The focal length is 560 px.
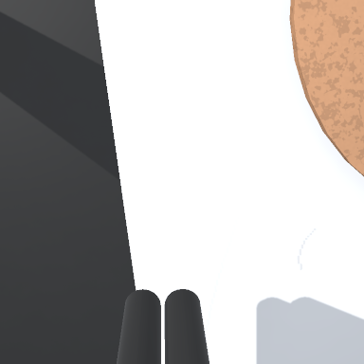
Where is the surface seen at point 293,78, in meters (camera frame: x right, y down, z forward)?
(0.025, -0.023, 0.124)

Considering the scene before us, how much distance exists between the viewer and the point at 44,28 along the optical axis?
2.989 ft

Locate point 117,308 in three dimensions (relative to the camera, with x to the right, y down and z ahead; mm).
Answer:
(-121, 237, 1042)

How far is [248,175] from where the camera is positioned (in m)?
0.13

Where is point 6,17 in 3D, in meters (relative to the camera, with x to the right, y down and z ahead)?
(-0.286, -0.268, 0.905)

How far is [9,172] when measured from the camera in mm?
969

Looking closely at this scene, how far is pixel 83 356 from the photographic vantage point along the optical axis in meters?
1.06

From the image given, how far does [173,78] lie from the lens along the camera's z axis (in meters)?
0.12

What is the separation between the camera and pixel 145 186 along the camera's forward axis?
0.425 ft

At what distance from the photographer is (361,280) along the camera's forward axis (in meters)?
0.14

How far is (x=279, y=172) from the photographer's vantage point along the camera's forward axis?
5.11 inches

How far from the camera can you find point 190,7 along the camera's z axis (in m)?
0.12
